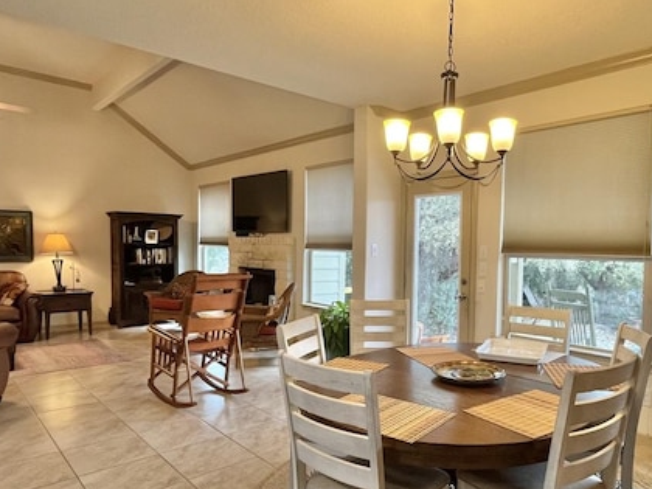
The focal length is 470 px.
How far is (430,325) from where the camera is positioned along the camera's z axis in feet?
14.2

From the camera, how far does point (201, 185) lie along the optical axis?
8.12 m

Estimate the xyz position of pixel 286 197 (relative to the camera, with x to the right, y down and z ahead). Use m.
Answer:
(-0.47, -0.58, 6.15)

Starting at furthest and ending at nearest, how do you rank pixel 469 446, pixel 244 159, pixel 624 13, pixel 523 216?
pixel 244 159, pixel 523 216, pixel 624 13, pixel 469 446

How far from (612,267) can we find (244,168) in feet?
17.1

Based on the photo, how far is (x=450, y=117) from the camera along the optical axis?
7.01 ft

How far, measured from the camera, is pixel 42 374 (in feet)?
15.8

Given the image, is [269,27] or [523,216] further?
[523,216]

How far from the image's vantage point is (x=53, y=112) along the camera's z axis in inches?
283

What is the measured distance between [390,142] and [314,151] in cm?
340

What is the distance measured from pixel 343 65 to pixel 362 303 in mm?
1754

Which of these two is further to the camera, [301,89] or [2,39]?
[2,39]

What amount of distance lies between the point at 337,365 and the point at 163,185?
6595mm

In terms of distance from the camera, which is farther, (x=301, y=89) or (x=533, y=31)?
(x=301, y=89)

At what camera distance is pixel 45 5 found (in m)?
2.91

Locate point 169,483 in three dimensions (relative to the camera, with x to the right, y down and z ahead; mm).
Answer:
(-824, 1292, 2597)

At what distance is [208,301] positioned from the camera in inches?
153

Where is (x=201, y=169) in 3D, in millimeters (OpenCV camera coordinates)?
(-1976, -1189, 8091)

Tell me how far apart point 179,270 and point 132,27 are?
5523 millimetres

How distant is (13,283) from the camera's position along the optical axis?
644 cm

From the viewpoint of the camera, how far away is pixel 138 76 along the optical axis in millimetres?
5948

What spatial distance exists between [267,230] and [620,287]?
4444mm

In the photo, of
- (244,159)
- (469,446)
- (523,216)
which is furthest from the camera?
(244,159)
